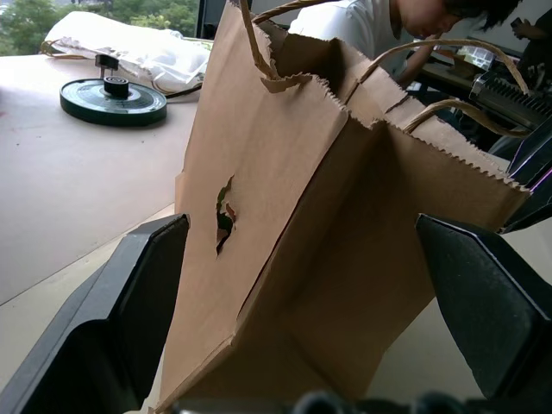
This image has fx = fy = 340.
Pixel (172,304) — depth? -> approximately 0.089 m
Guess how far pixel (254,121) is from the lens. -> approximately 0.136 m
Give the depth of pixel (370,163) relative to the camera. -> approximately 0.096 m
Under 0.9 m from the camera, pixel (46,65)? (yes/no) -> yes
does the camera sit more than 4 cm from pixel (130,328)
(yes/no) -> yes
